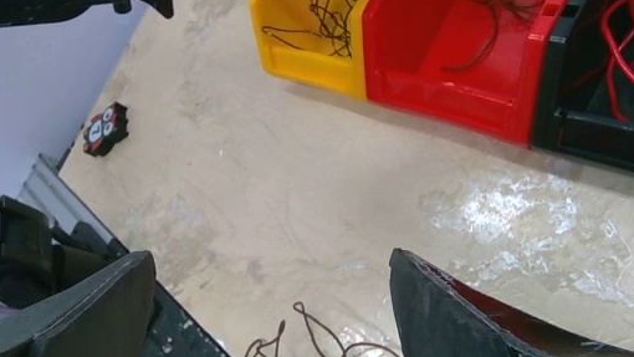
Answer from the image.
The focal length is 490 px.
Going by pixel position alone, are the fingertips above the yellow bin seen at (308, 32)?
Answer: No.
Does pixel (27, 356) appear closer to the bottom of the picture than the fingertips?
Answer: Yes.
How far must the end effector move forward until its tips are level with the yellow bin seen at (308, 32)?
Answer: 30.8 cm.
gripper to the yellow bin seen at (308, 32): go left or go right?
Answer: Right.
